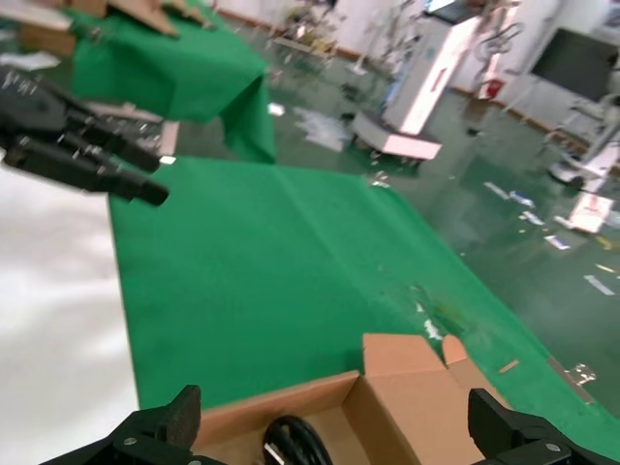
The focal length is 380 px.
- Camera distance of point [467, 316] (mm)?
- Approximately 592 mm.
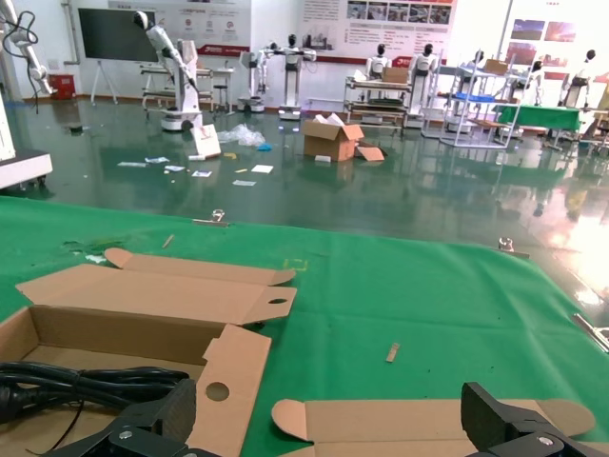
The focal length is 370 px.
- Camera distance of point [167, 285] (mm)?
- Approximately 514 mm.
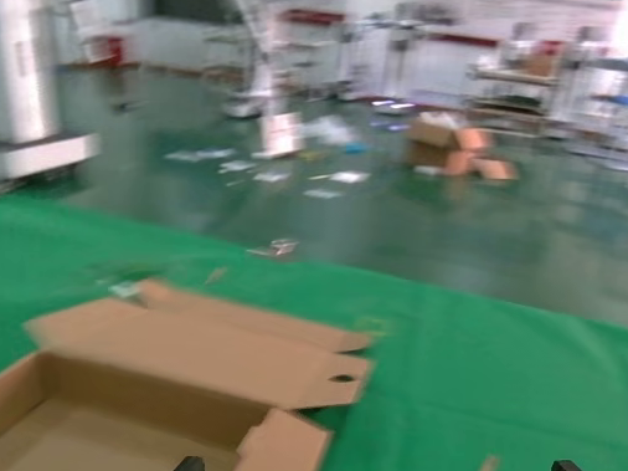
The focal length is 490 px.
- Camera distance of point [104, 363] (mm)?
- Approximately 428 mm.
